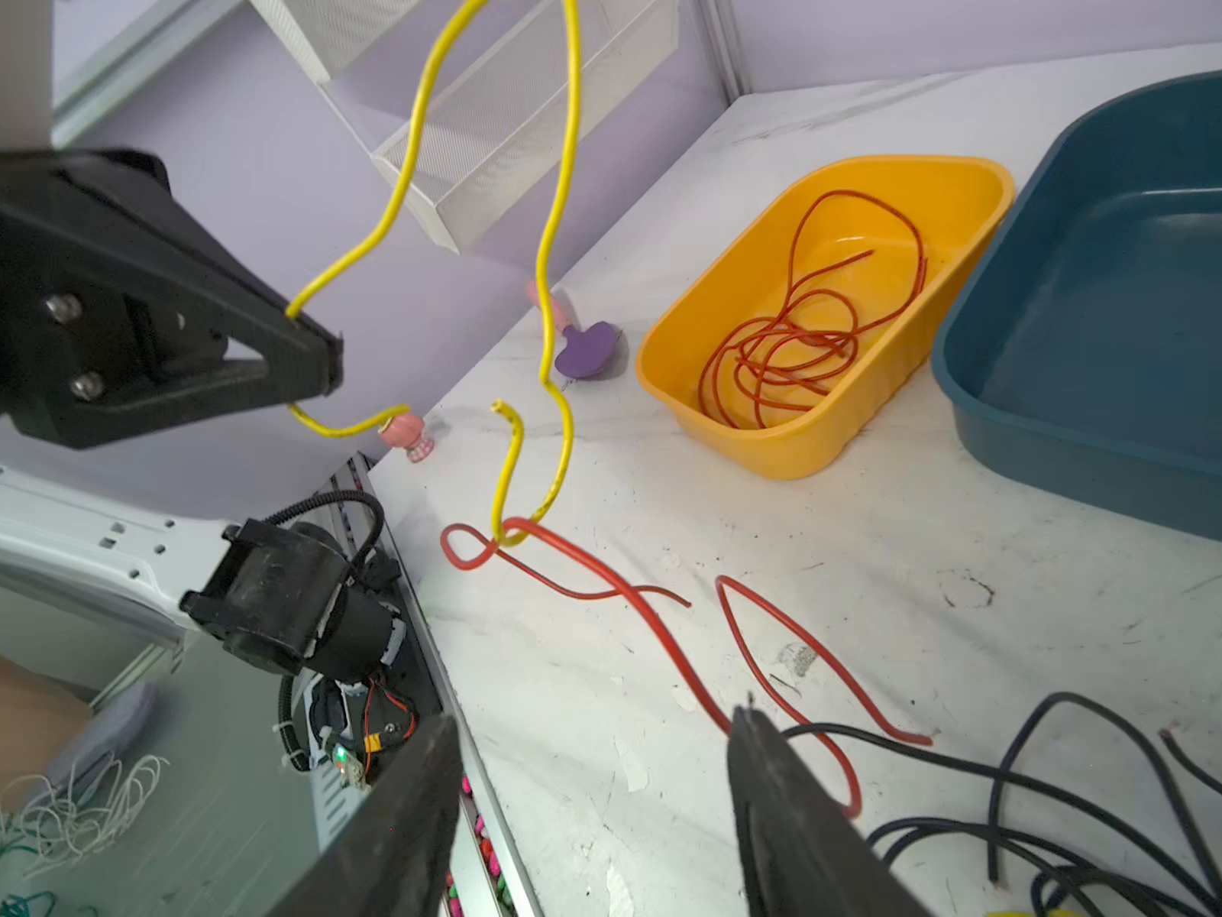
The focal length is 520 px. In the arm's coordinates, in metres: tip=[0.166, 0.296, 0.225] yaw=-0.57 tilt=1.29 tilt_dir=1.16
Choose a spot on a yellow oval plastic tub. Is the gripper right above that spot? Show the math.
Yellow oval plastic tub: at (951, 192)
Where the gripper would land: (817, 882)
Error right in the picture ≈ 0.208 m
Error up in the picture ≈ 0.330 m
Picture right, in the arm's axes = (cos(yaw), sin(yaw)) = (cos(-0.57), sin(-0.57)) = (0.842, -0.540)
Picture up, in the arm's axes = (-sin(yaw), cos(yaw)) = (0.540, 0.842)
Move = error right * picture right + error up * picture up = 0.208 * (0.842, -0.540) + 0.330 * (0.540, 0.842) = (0.353, 0.166) m
New position = tip + move = (0.166, 0.296) + (0.353, 0.166) = (0.519, 0.462) m
Length of the move = sqrt(0.353^2 + 0.166^2) = 0.390 m
Lined up (within 0.02 m)? 0.390 >= 0.02, so no
